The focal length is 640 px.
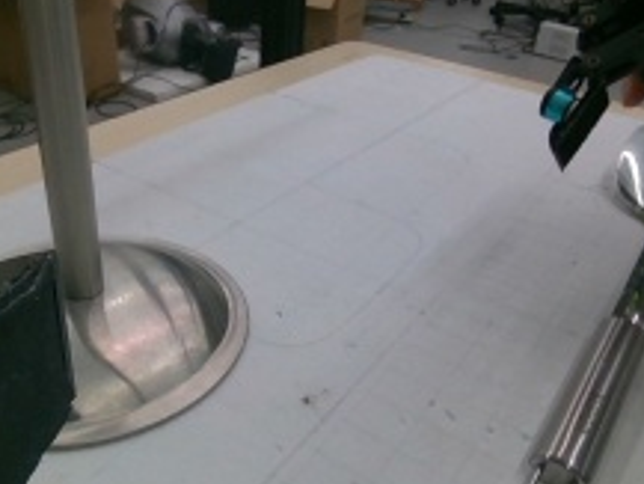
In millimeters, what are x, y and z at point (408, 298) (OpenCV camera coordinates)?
(45, 29, 338)

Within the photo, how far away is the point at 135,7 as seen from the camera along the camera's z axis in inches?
99.02

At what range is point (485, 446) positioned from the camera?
9.89 inches

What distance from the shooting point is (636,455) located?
0.832ft

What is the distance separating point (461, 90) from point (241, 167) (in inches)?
12.58

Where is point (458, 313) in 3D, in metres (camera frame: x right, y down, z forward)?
(0.069, 0.036, 0.329)

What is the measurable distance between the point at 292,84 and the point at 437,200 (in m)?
0.276

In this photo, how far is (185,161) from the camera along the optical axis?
469 millimetres

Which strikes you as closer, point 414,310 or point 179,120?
point 414,310

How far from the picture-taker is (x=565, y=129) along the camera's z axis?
30.7cm

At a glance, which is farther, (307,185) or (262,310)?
(307,185)

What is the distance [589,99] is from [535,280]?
0.107 metres

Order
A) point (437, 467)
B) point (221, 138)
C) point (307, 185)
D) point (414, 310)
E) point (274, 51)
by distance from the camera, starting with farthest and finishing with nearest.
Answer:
point (274, 51), point (221, 138), point (307, 185), point (414, 310), point (437, 467)

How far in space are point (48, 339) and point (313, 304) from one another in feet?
0.812

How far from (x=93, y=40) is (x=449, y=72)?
1757mm

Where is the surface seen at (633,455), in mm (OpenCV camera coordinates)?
(122, 84, 253)

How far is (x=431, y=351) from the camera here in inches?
11.81

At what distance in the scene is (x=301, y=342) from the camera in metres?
0.297

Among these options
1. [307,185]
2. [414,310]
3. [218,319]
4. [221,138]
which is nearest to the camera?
[218,319]

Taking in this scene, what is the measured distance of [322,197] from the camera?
1.427 ft

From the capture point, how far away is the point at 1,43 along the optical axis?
214.4cm

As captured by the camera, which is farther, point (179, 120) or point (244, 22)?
point (244, 22)

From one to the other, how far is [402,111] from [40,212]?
1.148ft
